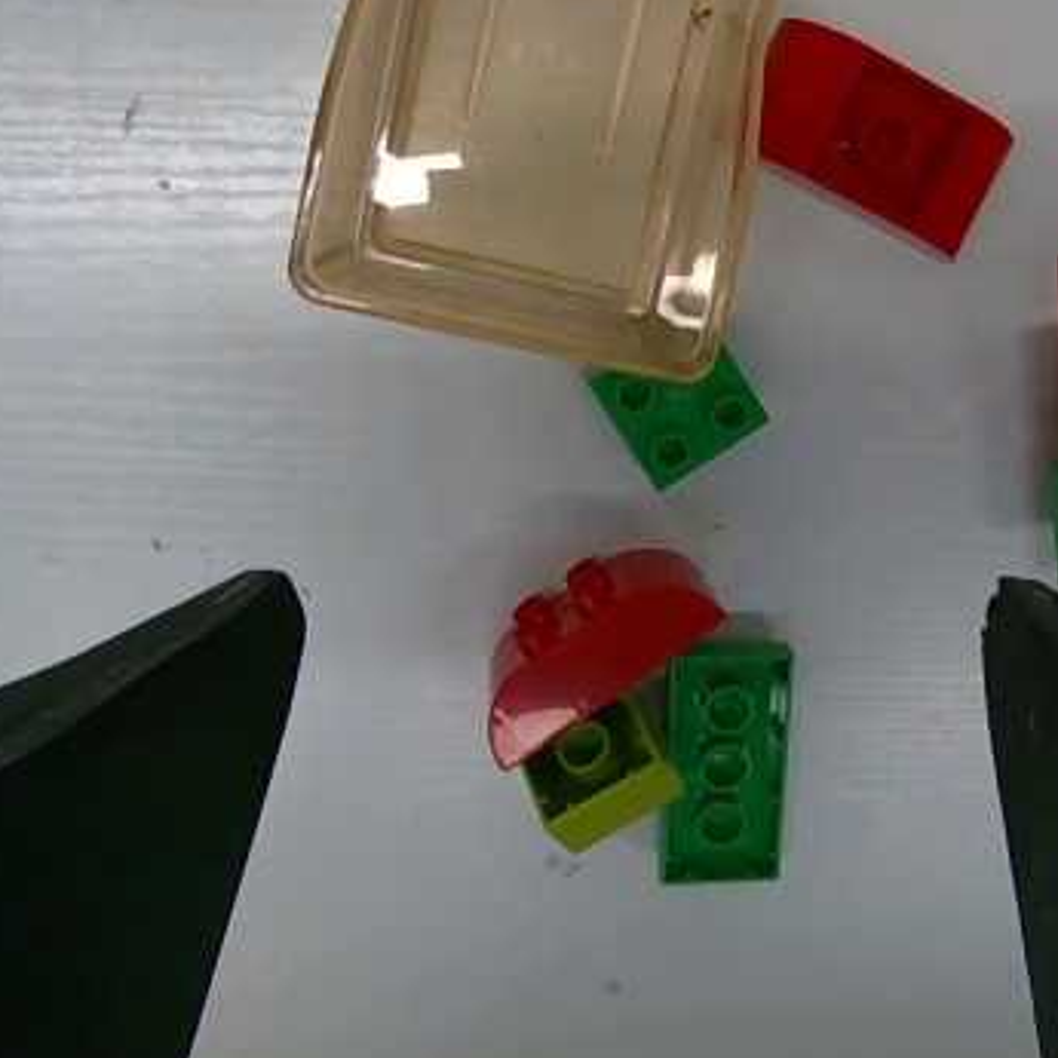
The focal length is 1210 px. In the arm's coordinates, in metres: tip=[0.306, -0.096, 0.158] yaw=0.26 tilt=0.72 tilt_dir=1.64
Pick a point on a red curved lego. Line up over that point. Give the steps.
Red curved lego: pixel (627, 611)
Where the gripper would land: (545, 431)
Error right in the image ≈ 0.016 m
Error up in the image ≈ -0.038 m
Image right, in the arm's axes = (cos(yaw), sin(yaw)) = (cos(0.26), sin(0.26)) = (0.966, 0.257)
Image up, in the arm's axes = (-sin(yaw), cos(yaw)) = (-0.257, 0.966)
Move = error right × image right + error up × image up = 0.016 × (0.966, 0.257) + (-0.038) × (-0.257, 0.966) = (0.025, -0.033) m
Target = tip + move = (0.306, -0.096) + (0.025, -0.033) = (0.331, -0.129) m
Length of the move = √(0.025² + (-0.033)²) = 0.041 m
Lined up before moving (within 0.02 m)? 0.041 ≥ 0.02, so no
